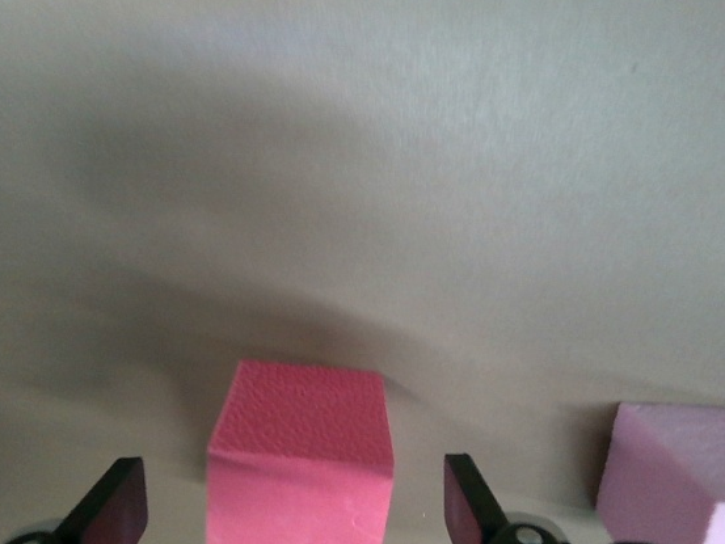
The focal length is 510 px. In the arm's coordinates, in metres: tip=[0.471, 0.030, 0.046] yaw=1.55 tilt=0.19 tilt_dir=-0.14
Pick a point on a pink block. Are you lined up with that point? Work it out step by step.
Pink block: at (302, 452)
Spot straight below the gripper: (296, 462)
Gap right in the image ~ 0.002 m
Gap up in the image ~ 0.007 m
Image right, in the arm's axes = (cos(yaw), sin(yaw)) = (cos(1.55), sin(1.55)) = (0.021, 1.000)
Image up, in the arm's axes = (-sin(yaw), cos(yaw)) = (-1.000, 0.021)
Move = gap right * image right + gap up * image up = 0.002 * (0.021, 1.000) + 0.007 * (-1.000, 0.021) = (-0.007, 0.002) m
Goal = tip + move = (0.471, 0.030) + (-0.007, 0.002) = (0.464, 0.032) m
Length of the move = sqrt((-0.007)**2 + 0.002**2) = 0.007 m
Lined up (within 0.02 m)? 0.007 < 0.02, so yes
